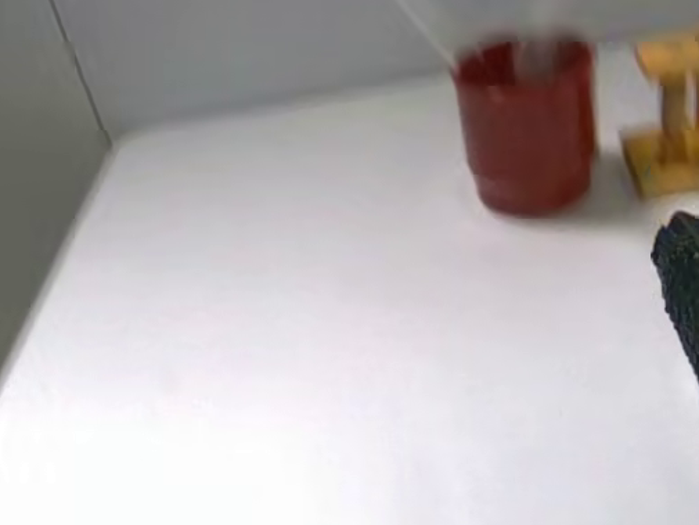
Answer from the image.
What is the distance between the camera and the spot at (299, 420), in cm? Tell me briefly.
The spot at (299, 420) sits 45.6 centimetres from the camera.
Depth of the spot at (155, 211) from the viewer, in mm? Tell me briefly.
From the lens, the spot at (155, 211) is about 660 millimetres away.
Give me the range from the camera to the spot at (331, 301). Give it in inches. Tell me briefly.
Relative to the camera, the spot at (331, 301) sits at a depth of 20.9 inches.
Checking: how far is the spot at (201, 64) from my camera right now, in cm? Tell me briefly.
The camera sees the spot at (201, 64) at a depth of 75.2 centimetres.
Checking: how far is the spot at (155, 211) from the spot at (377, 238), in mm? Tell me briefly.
The spot at (377, 238) lies at a distance from the spot at (155, 211) of about 187 millimetres.
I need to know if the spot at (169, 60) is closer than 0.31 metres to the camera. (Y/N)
N.
